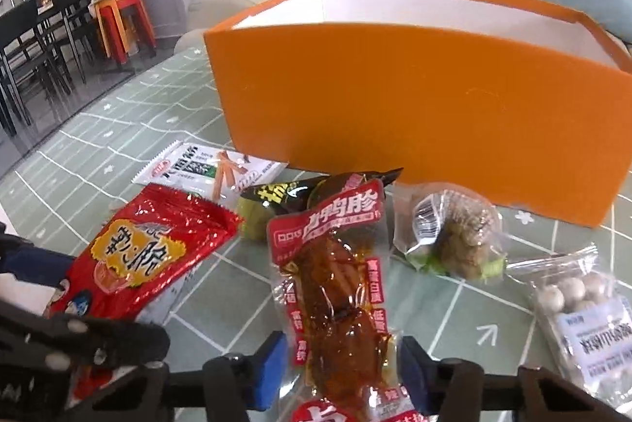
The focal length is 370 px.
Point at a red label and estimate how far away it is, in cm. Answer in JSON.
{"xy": [359, 206], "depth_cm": 15.4}
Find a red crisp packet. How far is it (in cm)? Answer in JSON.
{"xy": [167, 230], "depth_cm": 14.7}
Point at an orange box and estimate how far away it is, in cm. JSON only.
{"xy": [499, 94], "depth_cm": 17.2}
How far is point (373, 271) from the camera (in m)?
0.15
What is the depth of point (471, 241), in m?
0.17
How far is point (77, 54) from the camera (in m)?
1.78
